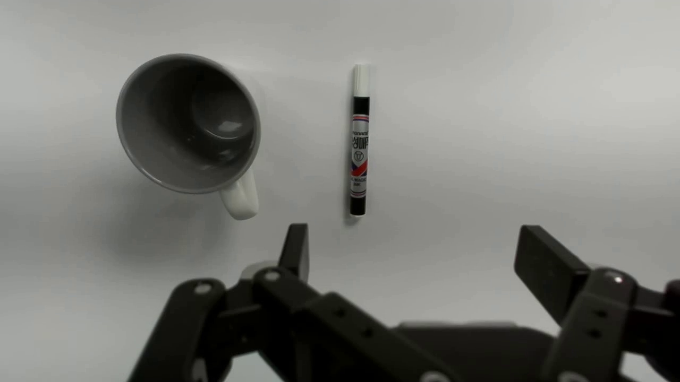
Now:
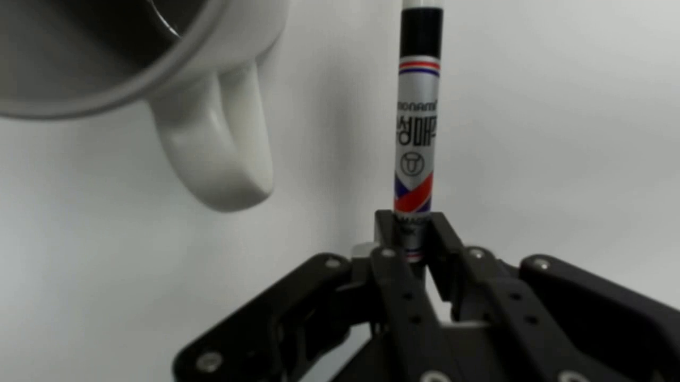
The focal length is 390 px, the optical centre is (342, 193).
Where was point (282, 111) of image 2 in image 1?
[259, 165]
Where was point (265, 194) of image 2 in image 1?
[255, 213]
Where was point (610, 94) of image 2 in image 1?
[428, 162]
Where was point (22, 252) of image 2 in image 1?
[105, 238]
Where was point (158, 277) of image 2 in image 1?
[184, 254]
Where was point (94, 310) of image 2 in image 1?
[144, 273]
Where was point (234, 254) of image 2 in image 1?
[229, 242]
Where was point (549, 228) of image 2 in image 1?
[402, 230]
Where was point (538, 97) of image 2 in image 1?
[392, 163]
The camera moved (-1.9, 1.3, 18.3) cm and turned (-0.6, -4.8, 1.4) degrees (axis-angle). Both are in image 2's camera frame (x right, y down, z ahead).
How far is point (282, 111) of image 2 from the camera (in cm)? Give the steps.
Same point in image 1: (259, 165)
Lens distortion: small
Corrected for the turn = (259, 165) rotated by (0.6, 4.8, -1.4) degrees = (292, 163)
Shift in y = 163 - 111 = 52 px
Pixels from centre = 163 - 193 = -30 px
Depth = (focal length * move down - pixels from centre * move ahead) / shift = (390 * 1.3 - (-30) * 18.3) / 52 = (507 - (-549)) / 52 = 1056 / 52 = 20.3 cm
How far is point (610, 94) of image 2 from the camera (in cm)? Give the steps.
Same point in image 1: (428, 162)
Lens distortion: small
Corrected for the turn = (428, 162) rotated by (0.6, 4.8, -1.4) degrees = (462, 155)
Shift in x = 462 - 610 = -148 px
Pixels from centre = 462 - 342 = 120 px
Depth = (focal length * move right - pixels from centre * move ahead) / shift = (390 * (-1.9) - 120 * 18.3) / (-148) = (-741 - 2196) / (-148) = -2937 / (-148) = 19.8 cm
